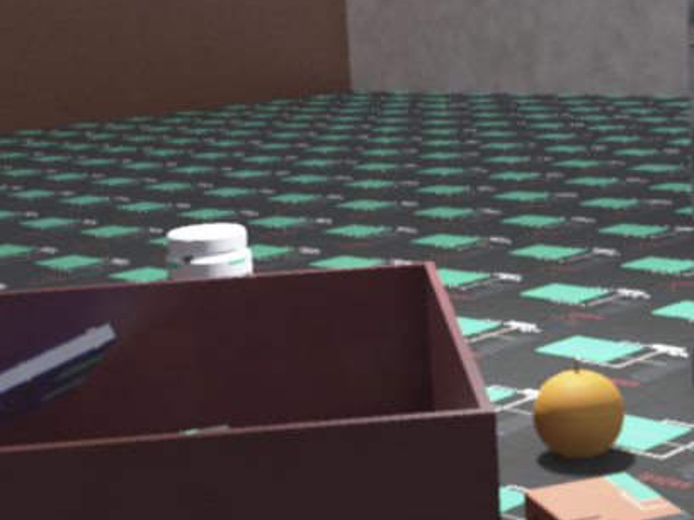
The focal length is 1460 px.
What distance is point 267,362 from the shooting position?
1094 millimetres

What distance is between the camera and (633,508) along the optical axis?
810 mm

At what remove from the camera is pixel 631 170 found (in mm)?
2428

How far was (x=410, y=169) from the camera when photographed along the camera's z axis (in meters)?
2.645

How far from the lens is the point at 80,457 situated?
696mm

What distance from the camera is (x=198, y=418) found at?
1101mm

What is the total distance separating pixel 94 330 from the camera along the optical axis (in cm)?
83.3

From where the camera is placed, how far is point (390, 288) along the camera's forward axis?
1085mm

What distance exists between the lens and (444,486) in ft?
2.302
